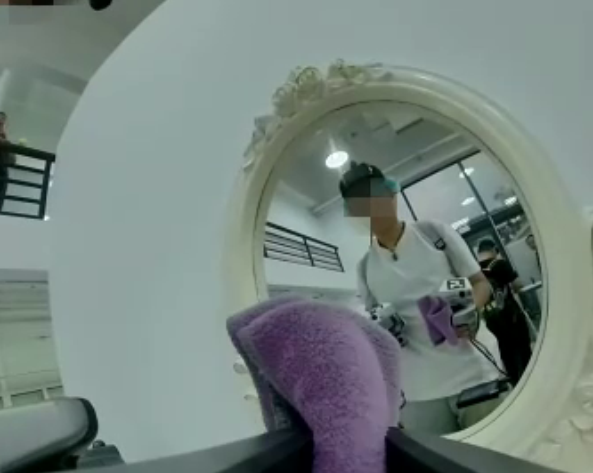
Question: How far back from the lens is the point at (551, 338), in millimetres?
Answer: 220 millimetres

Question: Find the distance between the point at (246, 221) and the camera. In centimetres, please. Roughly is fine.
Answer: 52 centimetres

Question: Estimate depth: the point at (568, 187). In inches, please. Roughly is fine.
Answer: 9 inches

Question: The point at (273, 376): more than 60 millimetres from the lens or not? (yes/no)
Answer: yes

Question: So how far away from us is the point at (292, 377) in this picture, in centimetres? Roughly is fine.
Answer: 10 centimetres

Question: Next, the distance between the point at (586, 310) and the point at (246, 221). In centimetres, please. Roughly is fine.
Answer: 54 centimetres

